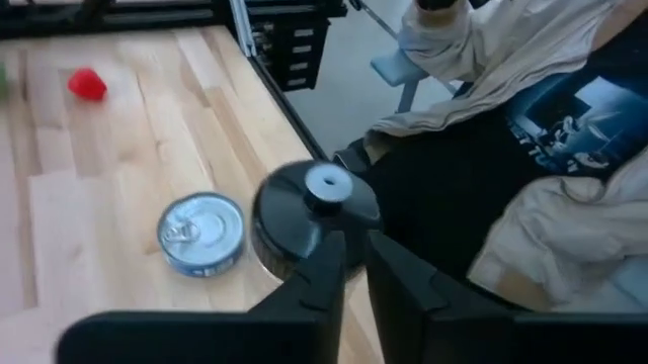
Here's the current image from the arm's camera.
What's the depth of the point at (459,228) in this frame? Reply in plain English. -> The point at (459,228) has a depth from the camera of 58.3 cm.
Which of the point at (362,121) and the point at (391,337) is the camera farther from? Reply in plain English. -> Comparing the point at (391,337) and the point at (362,121), the more distant object is the point at (362,121).
is the point at (620,196) behind the point at (296,25) depth-wise -> No
Range to the point at (574,186)? Reply in plain English. -> Looking through the camera, the point at (574,186) is about 45.7 cm away.
Say whether the point at (367,207) is located less than 9 cm from the camera that shot this. -> No
How far would I have to move to get from the point at (620,196) to the point at (574,186) in a straight line? Reply in plain English. -> distance from the point at (620,196) to the point at (574,186) is roughly 5.0 cm
